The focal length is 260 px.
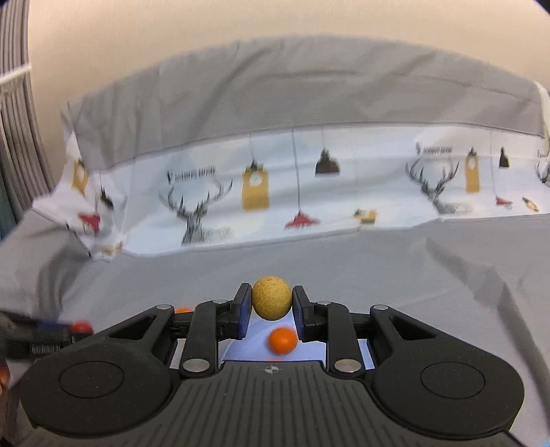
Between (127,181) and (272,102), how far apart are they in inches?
16.45

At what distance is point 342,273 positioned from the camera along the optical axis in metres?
0.428

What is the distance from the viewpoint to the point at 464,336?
0.273m

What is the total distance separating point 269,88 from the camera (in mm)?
530

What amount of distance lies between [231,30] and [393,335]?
0.776m

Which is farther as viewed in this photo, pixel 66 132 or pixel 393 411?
pixel 66 132

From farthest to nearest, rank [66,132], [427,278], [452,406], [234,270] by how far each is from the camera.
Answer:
[66,132] → [234,270] → [427,278] → [452,406]

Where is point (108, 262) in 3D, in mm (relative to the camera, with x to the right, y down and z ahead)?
(-375, 72, 499)

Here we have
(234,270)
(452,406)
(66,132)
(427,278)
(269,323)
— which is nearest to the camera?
(452,406)

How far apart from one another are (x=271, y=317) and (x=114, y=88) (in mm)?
720

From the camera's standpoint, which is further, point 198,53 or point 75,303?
point 198,53

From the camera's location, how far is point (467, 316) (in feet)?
0.981

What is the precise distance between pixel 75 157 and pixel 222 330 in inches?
23.26

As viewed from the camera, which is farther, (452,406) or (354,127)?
(354,127)

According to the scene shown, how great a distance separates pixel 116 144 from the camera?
0.562m

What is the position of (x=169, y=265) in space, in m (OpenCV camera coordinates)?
(-0.212, 0.071, 0.499)

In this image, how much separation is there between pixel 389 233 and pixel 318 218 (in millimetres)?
165

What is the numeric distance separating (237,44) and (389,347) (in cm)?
66.2

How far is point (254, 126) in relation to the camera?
0.563 m

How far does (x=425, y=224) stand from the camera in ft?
1.654

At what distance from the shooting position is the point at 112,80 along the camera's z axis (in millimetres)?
596

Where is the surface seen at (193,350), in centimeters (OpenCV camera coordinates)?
(-2.2, 3.4, 6.4)

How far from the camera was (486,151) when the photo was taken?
0.541 metres
